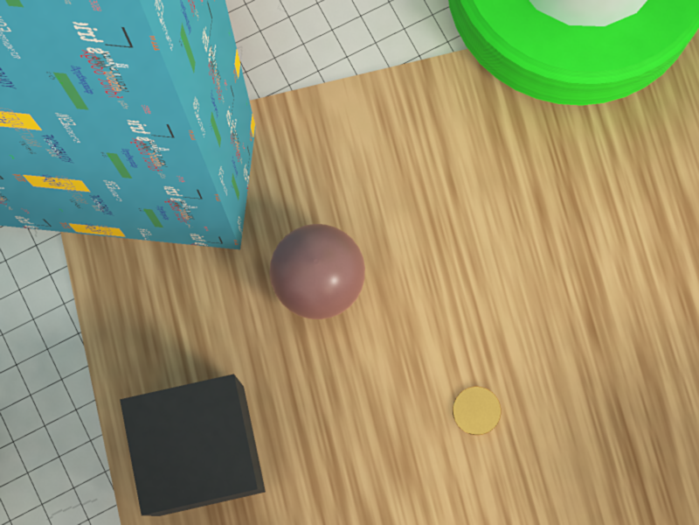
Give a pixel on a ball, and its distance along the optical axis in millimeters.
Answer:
(317, 271), 494 millimeters

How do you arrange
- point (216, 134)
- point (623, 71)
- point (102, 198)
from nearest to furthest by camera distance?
1. point (216, 134)
2. point (102, 198)
3. point (623, 71)

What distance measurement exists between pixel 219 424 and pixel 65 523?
90 millimetres

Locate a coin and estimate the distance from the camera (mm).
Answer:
[476,410], 520 mm

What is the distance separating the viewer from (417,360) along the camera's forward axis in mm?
527

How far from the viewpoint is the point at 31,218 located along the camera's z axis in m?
0.517

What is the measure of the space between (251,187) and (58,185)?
0.353ft

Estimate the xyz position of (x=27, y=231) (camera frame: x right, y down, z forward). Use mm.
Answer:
(-141, -14, 539)

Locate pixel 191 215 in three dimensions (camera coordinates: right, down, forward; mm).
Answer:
(-62, -18, 482)

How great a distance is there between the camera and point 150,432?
476mm

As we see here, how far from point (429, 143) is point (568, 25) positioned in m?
0.078

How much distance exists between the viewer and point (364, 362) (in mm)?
526

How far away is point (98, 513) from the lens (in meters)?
0.515

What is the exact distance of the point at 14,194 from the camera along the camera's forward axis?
0.479 metres

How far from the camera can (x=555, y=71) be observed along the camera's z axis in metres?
0.518

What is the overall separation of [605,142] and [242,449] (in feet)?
0.693

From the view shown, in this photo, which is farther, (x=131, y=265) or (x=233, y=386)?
(x=131, y=265)

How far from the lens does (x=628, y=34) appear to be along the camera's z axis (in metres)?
0.520
